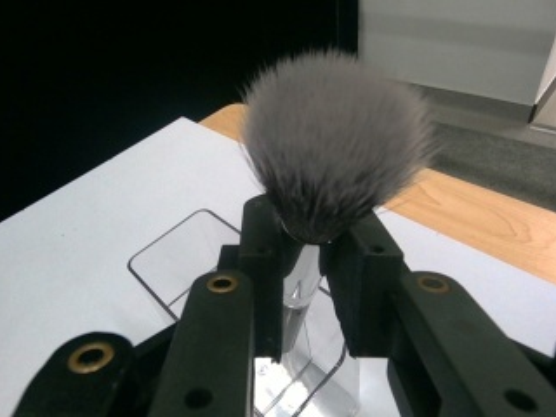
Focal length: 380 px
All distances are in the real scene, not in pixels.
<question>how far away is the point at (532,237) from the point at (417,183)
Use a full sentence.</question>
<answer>Measured in 3D, the distance from the point at (417,183) to the point at (532,237) is 0.4 ft.</answer>
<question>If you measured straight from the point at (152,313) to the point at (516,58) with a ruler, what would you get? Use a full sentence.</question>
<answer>The actual distance between the point at (152,313) and the point at (516,58) is close to 5.5 ft.</answer>
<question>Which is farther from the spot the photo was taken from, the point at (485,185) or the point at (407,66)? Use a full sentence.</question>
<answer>Of the pair the point at (485,185) and the point at (407,66), the one farther out is the point at (407,66).</answer>
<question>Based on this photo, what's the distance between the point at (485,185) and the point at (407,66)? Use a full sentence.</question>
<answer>From the point at (485,185) to the point at (407,66) it is 2.3 ft.</answer>
